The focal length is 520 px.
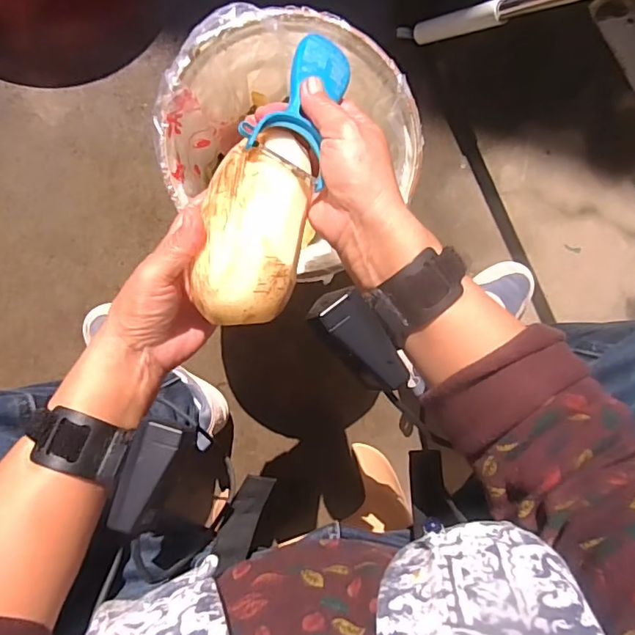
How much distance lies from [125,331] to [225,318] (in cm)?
6.7

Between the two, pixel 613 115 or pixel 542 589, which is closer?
pixel 542 589

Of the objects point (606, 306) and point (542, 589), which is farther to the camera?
point (606, 306)

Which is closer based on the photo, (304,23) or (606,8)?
(304,23)

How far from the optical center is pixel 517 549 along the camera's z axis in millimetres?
262

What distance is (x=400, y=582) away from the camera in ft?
0.901

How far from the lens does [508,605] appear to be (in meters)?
0.229

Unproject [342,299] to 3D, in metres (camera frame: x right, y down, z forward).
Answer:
(0.015, -0.011, 0.306)

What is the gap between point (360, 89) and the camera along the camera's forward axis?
50.4 cm

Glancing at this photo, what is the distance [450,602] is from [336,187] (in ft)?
0.773

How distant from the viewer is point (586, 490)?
0.280 m

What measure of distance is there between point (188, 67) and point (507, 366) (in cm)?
38.6

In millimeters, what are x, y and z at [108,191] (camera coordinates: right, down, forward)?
(-297, -179, 731)

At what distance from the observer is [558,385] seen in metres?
0.297

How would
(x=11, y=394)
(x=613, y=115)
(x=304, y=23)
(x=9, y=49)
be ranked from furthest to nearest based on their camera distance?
(x=613, y=115), (x=9, y=49), (x=304, y=23), (x=11, y=394)

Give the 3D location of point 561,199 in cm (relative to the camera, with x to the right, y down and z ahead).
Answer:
(37.5, -18.1, 79.2)

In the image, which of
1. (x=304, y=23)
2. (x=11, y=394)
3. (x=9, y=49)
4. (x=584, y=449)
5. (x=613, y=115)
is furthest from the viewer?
(x=613, y=115)

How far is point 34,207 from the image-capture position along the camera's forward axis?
0.716 meters

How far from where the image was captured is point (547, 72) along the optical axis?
2.443 ft

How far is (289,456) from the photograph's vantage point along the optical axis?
81.0 cm

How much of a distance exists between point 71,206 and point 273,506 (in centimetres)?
53.6

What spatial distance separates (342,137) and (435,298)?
0.115m

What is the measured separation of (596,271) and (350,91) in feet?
1.747
